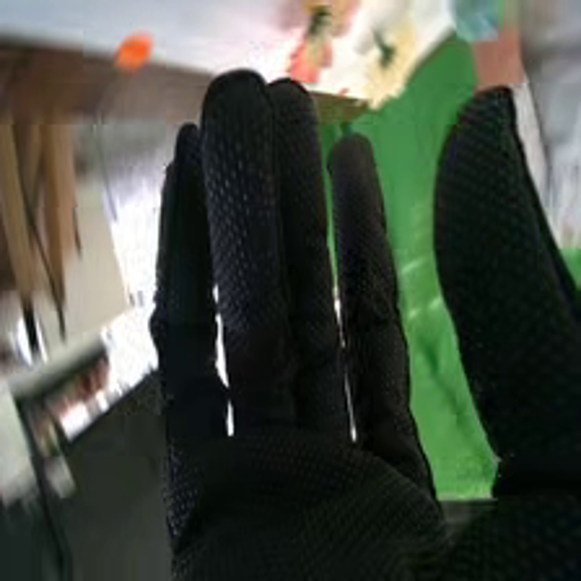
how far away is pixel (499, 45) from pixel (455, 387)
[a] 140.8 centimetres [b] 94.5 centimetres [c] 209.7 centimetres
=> b
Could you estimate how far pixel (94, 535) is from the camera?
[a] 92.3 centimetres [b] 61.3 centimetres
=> b
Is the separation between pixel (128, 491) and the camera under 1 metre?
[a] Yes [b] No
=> a
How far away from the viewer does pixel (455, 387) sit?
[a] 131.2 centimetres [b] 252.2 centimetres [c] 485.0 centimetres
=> a
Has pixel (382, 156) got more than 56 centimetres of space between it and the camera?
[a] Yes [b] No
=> a
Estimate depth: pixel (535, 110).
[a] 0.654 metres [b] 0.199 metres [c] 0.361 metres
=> a
